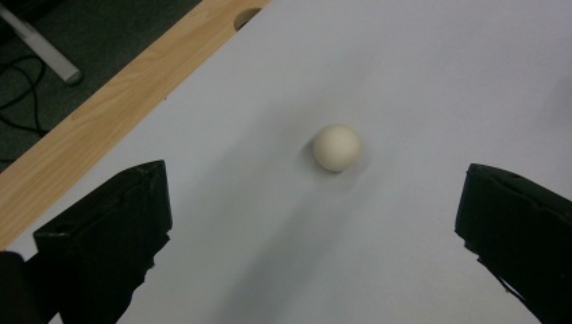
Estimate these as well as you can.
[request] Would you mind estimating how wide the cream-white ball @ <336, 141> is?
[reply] 3.9 centimeters
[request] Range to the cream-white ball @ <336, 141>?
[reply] 23.5 centimeters
